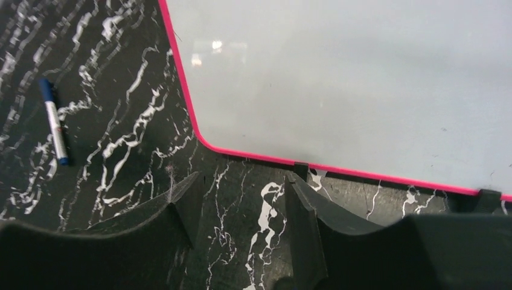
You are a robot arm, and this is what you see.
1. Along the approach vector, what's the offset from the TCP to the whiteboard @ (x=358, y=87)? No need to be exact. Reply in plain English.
3in in the pointing direction.
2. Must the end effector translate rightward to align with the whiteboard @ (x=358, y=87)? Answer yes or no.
yes
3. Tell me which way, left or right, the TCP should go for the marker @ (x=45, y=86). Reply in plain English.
Left for the marker @ (x=45, y=86).
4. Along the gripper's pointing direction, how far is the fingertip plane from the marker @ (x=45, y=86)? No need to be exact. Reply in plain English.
Around 9in forward.
